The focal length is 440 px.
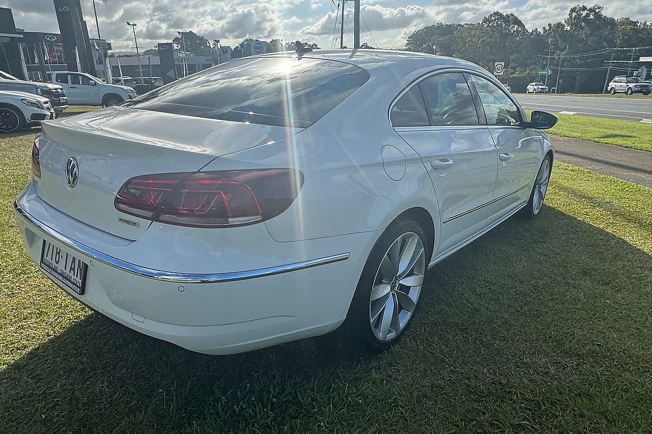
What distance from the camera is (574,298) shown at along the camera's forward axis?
3047mm

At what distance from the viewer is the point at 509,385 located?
2.20 m

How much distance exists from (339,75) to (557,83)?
252ft

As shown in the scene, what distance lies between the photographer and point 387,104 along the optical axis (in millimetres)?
2338

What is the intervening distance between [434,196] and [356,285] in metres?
0.78

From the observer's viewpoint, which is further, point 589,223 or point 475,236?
point 589,223

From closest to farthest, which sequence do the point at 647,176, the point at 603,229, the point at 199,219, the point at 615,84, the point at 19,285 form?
the point at 199,219 → the point at 19,285 → the point at 603,229 → the point at 647,176 → the point at 615,84

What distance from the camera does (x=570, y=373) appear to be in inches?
90.4

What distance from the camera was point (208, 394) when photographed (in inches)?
82.0

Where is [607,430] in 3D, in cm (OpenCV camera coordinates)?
(124, 94, 196)

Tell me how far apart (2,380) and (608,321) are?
134 inches

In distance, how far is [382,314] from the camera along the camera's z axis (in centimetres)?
241

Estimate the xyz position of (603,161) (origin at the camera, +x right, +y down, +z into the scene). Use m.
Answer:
(5.00, -1.00, 7.96)

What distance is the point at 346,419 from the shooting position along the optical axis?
1.97 m

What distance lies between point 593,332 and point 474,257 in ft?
3.83

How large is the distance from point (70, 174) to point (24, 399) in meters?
1.06

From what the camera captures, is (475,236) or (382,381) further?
(475,236)

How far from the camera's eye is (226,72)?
2.81 metres

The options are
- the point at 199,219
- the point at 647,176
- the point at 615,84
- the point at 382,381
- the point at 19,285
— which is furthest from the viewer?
the point at 615,84

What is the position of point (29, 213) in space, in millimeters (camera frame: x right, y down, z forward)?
(-1480, -18, 2213)

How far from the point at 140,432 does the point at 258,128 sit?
1.39 meters

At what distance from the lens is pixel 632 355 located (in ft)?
8.04

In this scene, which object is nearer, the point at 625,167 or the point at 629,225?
the point at 629,225
